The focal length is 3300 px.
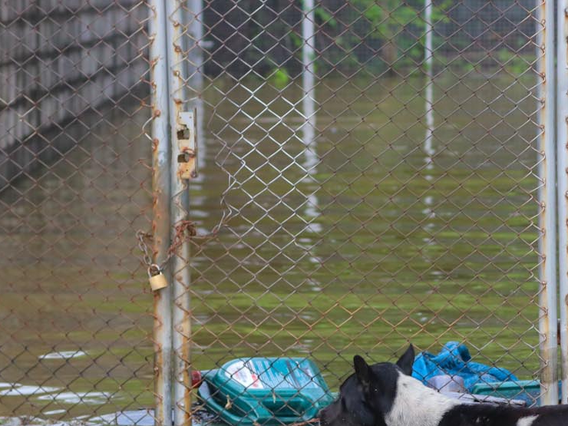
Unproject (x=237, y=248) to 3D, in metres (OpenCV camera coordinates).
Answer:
(-0.28, 0.22, 20.29)

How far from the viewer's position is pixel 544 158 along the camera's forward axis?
38.4 ft

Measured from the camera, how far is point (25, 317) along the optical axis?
16671mm

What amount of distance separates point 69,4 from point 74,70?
0.87 metres

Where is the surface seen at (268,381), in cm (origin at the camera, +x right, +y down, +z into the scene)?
(-6, 64, 1264)

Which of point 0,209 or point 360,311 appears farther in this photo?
point 0,209

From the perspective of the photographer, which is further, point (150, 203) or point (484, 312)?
point (150, 203)

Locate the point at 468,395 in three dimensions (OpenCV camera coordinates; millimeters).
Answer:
(687, 680, 12286)

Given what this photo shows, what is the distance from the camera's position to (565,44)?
38.2ft

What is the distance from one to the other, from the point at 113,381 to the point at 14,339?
5.67ft

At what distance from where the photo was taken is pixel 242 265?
18.8 meters

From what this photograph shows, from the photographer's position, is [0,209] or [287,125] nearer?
[0,209]

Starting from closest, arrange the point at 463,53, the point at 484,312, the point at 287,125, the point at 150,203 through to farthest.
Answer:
the point at 484,312 → the point at 150,203 → the point at 287,125 → the point at 463,53

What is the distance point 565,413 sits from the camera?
9824mm

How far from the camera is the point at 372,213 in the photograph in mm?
22260

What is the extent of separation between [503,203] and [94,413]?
10.0 m

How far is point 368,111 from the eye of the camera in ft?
117

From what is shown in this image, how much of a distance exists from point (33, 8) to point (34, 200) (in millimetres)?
5484

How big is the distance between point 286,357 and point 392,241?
20.3ft

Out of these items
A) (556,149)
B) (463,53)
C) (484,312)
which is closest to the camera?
(556,149)

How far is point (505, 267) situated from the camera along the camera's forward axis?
18688 millimetres

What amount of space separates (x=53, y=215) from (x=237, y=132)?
7.91 metres

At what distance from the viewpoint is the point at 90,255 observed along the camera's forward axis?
1975 centimetres
